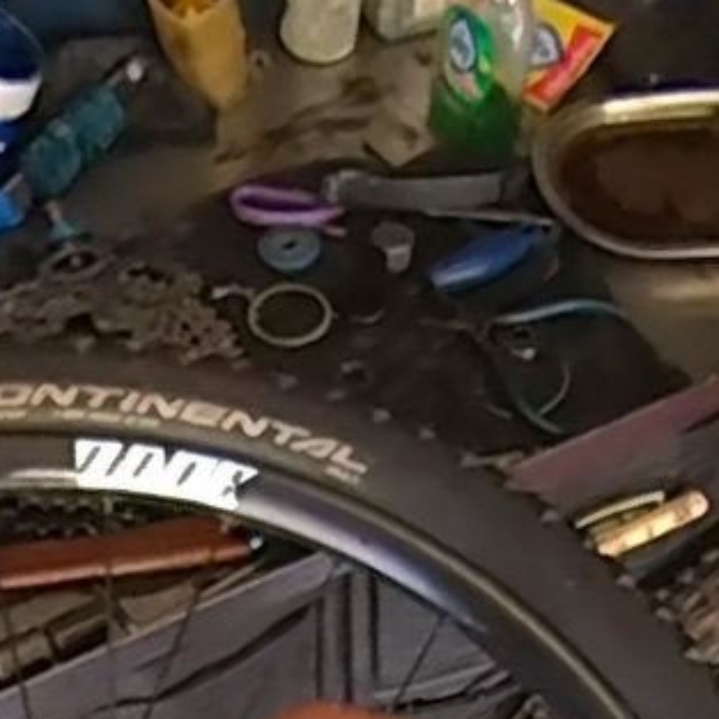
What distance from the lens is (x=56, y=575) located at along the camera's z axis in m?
0.69

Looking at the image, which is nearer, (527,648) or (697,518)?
(527,648)

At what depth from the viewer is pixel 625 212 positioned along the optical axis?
91.2cm

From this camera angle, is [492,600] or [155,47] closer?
[492,600]

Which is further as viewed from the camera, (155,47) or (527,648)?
(155,47)

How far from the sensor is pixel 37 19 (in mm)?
920

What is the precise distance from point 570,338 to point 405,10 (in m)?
0.29

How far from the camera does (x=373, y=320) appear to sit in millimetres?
818

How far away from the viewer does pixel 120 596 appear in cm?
69.4

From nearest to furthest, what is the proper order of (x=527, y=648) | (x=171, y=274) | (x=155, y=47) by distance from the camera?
(x=527, y=648)
(x=171, y=274)
(x=155, y=47)

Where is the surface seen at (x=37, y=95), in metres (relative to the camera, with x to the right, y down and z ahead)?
(-0.192, -0.156, 0.880)

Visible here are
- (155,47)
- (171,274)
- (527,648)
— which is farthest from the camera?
(155,47)

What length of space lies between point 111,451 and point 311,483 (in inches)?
3.72

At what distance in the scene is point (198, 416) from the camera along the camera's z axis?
2.181 feet

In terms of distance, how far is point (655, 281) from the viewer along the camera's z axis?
34.79 inches

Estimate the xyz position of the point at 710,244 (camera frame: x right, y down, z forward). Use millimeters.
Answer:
(224, -73, 895)

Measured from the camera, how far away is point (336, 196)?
2.895ft

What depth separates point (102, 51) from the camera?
937 mm

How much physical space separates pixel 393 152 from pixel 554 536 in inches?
14.23

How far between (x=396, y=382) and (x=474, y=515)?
15.5cm

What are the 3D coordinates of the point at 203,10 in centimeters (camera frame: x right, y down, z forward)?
(-9.5, -21.3, 90.3)

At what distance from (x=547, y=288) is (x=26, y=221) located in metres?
0.32

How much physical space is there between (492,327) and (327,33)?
275mm
